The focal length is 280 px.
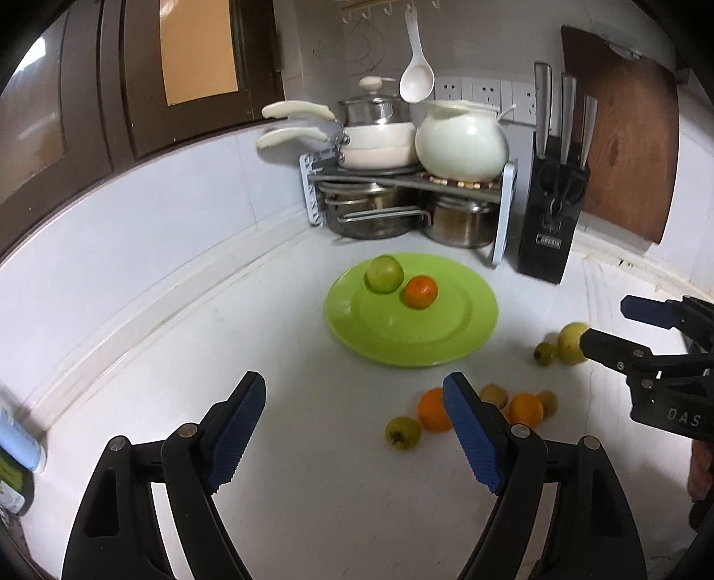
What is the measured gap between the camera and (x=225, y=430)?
0.235ft

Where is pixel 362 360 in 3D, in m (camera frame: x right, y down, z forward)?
(0.009, 0.064, 0.300)

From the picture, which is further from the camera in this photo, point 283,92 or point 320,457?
point 283,92

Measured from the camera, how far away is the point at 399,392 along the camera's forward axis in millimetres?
261

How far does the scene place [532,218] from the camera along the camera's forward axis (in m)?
0.345

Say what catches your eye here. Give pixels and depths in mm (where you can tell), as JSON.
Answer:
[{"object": "wooden cutting board", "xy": [624, 134]}, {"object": "orange", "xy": [421, 292], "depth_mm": 331}, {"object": "lime green plate", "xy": [446, 339], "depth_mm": 298}, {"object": "yellow fruit", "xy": [570, 342], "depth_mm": 233}, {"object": "white kettle", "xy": [460, 138], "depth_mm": 318}, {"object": "black knife block", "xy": [553, 223], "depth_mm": 326}]

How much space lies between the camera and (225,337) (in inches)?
13.64

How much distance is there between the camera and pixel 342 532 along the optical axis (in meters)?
0.158

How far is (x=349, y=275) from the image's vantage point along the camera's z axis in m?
0.401

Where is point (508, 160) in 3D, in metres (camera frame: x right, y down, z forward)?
(0.252, -0.232, 0.350)

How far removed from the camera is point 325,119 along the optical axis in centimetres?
42.1

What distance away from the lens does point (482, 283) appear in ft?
1.166

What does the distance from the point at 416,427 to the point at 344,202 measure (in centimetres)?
36.5

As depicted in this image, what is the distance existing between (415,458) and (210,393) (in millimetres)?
232

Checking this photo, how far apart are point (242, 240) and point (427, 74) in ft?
1.546

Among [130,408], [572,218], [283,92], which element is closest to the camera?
[130,408]

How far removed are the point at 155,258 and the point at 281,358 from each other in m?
0.277

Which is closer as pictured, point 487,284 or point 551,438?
point 551,438
